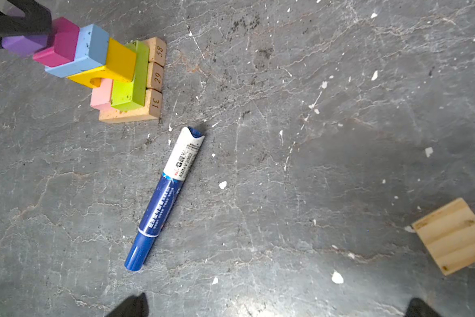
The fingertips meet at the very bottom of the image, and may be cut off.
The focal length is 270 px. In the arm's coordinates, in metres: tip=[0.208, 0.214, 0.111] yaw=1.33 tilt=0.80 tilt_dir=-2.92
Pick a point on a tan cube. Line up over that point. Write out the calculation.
Tan cube: pixel (454, 235)
Going straight down, the gripper lands at: (334, 267)
Gap right in the picture ≈ 0.070 m
Gap up in the picture ≈ 0.021 m
Picture right, in the arm's axes = (cos(yaw), sin(yaw)) = (cos(1.33), sin(1.33)) = (0.238, 0.971)
Picture up, in the arm's axes = (-sin(yaw), cos(yaw)) = (-0.971, 0.238)
Move = gap right × picture right + gap up × picture up = 0.070 × (0.238, 0.971) + 0.021 × (-0.971, 0.238) = (-0.004, 0.073) m
Target = tip + move = (0.208, 0.214) + (-0.004, 0.073) = (0.204, 0.287) m
Length of the move = √((-0.004)² + 0.073²) = 0.073 m
Lined up already (within 0.02 m)? 0.073 ≥ 0.02, so no
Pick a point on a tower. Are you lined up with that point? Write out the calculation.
Tower: pixel (104, 71)
Going straight down, the gripper lands at: (334, 267)
Gap right in the picture ≈ -0.180 m
Gap up in the picture ≈ 0.149 m
Picture right, in the arm's axes = (cos(yaw), sin(yaw)) = (cos(1.33), sin(1.33)) = (0.238, 0.971)
Picture up, in the arm's axes = (-sin(yaw), cos(yaw)) = (-0.971, 0.238)
Move = gap right × picture right + gap up × picture up = -0.180 × (0.238, 0.971) + 0.149 × (-0.971, 0.238) = (-0.188, -0.139) m
Target = tip + move = (0.208, 0.214) + (-0.188, -0.139) = (0.020, 0.075) m
Length of the move = √((-0.188)² + (-0.139)²) = 0.234 m
Lined up (within 0.02 m)? 0.234 ≥ 0.02, so no
